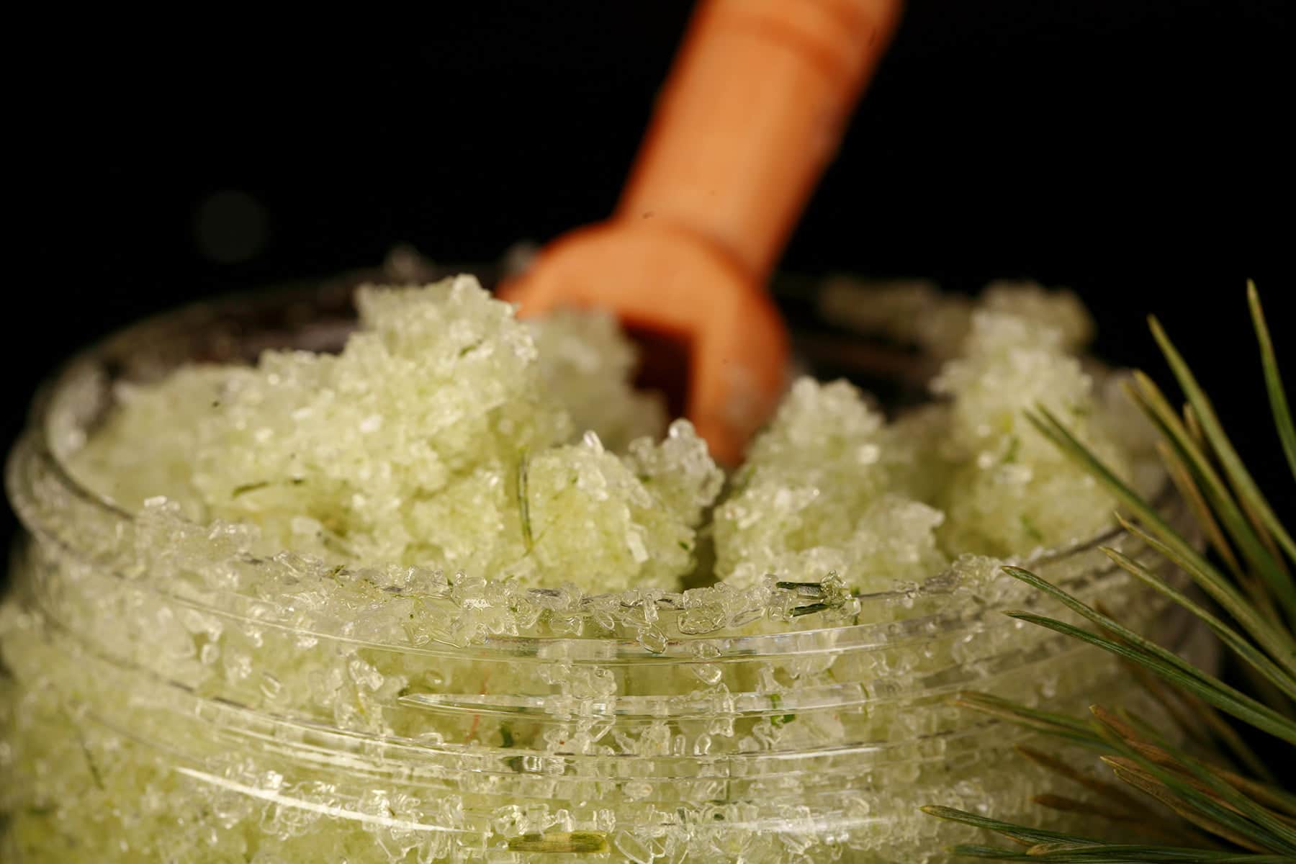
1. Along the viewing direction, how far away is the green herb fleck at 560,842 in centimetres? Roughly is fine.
10
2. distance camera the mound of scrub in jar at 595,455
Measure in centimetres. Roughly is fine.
11
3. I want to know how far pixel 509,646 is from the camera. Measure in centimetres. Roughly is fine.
10
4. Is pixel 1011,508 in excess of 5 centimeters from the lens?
yep
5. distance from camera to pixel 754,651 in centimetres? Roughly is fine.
10
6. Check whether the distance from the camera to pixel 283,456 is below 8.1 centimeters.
nope
